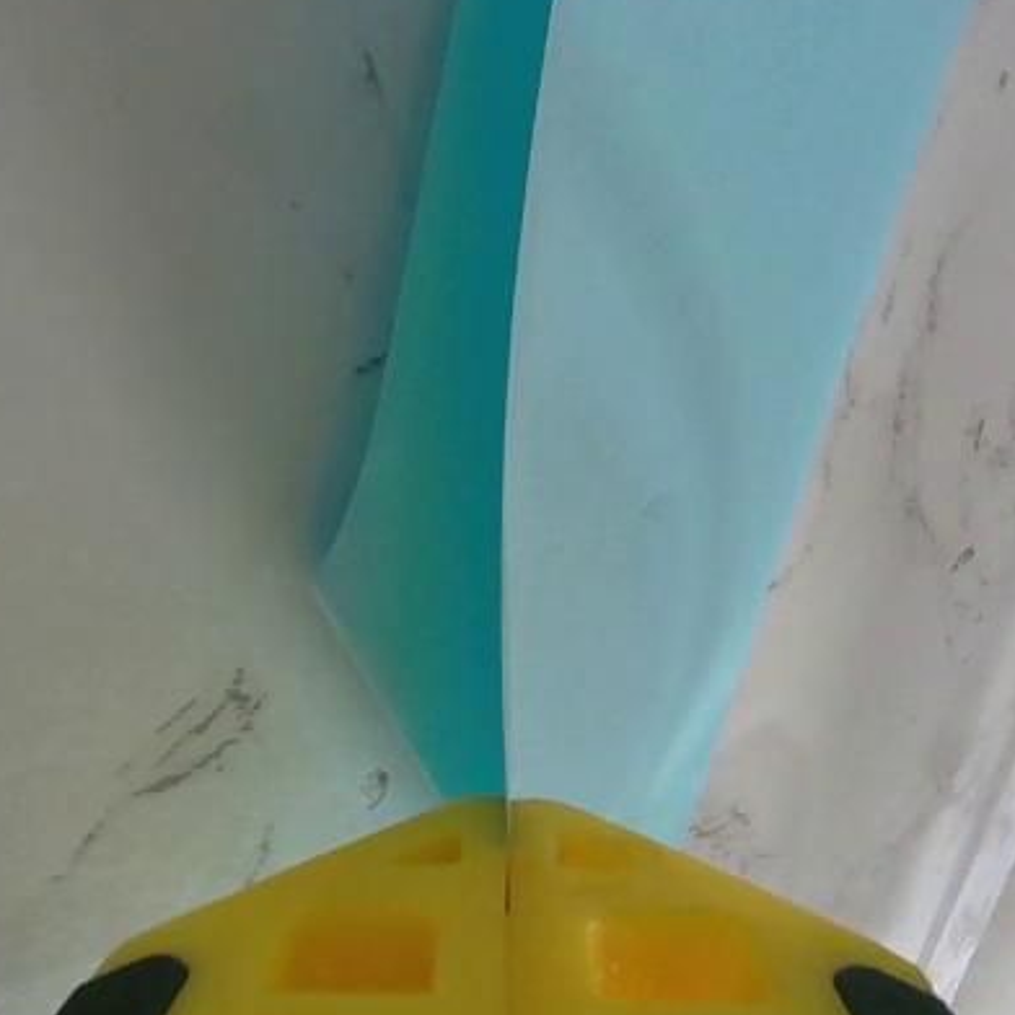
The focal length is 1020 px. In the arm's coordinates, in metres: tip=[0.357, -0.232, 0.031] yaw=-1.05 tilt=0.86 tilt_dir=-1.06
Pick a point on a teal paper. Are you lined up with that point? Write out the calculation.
Teal paper: at (412, 568)
Going straight down, the gripper lands at: (364, 757)
Error right in the image ≈ 0.006 m
Error up in the image ≈ 0.021 m
Image right, in the arm's axes = (cos(yaw), sin(yaw)) = (cos(-1.05), sin(-1.05)) = (0.498, -0.867)
Image up, in the arm's axes = (-sin(yaw), cos(yaw)) = (0.867, 0.498)
Move = error right * image right + error up * image up = 0.006 * (0.498, -0.867) + 0.021 * (0.867, 0.498) = (0.021, 0.005) m
Goal = tip + move = (0.357, -0.232) + (0.021, 0.005) = (0.378, -0.227) m
Length of the move = sqrt(0.021^2 + 0.005^2) = 0.022 m
Lined up (within 0.02 m)? 0.022 >= 0.02, so no
